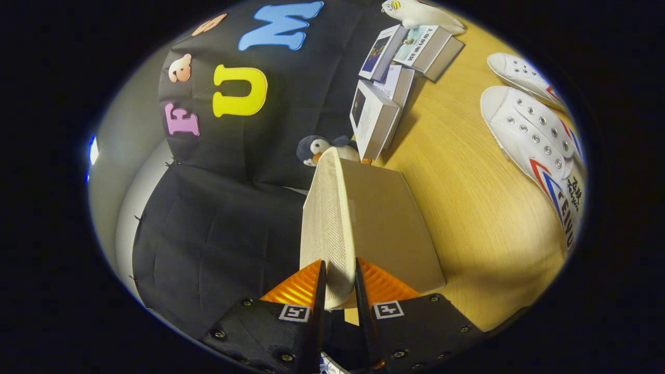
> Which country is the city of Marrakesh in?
Marrakesh is in Morocco.
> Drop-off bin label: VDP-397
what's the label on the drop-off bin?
VDP-397
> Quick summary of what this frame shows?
A gripper with orange fingers is at a beige box on a wood-look surface, with white sneakers, small boxes, a plush penguin and colorful letters on black fabric around it.
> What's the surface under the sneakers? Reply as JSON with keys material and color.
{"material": "wood or wood-look", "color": "light yellowish brown"}
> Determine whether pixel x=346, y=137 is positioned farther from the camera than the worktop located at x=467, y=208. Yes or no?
yes
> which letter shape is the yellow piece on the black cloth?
a letter U
